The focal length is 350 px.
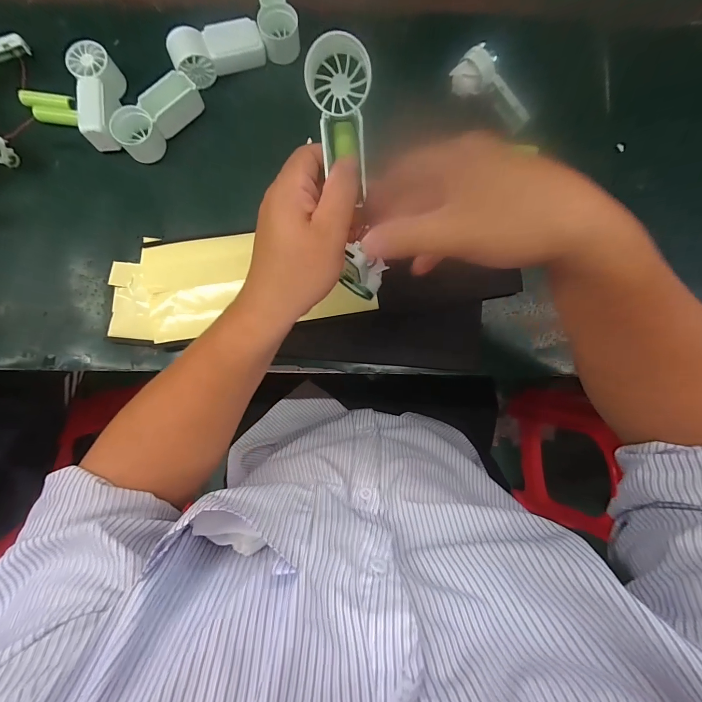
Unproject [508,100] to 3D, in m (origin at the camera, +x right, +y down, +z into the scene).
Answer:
(0.163, -0.259, 0.359)

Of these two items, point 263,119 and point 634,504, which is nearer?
point 634,504

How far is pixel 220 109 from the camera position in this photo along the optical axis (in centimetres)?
38.5

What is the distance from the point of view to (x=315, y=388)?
0.499 meters

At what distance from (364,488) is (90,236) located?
0.377 metres

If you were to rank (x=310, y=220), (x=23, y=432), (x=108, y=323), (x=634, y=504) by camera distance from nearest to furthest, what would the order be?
(x=310, y=220)
(x=634, y=504)
(x=108, y=323)
(x=23, y=432)

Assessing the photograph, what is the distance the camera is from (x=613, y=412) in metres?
0.286

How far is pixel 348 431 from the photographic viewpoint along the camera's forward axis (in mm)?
384

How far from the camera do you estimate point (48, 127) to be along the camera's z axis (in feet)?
1.187

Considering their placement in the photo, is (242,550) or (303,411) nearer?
(242,550)

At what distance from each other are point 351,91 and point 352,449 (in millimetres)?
297

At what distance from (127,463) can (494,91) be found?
48.2 centimetres

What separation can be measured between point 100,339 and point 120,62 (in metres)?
0.295

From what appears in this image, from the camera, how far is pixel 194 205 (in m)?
0.395

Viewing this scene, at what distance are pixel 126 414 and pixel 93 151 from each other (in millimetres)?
294

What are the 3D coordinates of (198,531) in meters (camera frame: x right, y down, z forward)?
(-0.107, 0.126, 0.242)

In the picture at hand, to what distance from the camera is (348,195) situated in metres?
0.227

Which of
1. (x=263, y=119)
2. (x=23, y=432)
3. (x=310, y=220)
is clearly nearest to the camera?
(x=310, y=220)

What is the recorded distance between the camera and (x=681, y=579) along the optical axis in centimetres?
20.6

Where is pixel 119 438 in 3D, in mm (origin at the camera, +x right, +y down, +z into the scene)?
(-172, 65, 258)

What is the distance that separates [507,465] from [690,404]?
0.905m

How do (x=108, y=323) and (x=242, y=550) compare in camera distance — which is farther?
(x=108, y=323)

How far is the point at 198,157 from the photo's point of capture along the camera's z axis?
391 mm
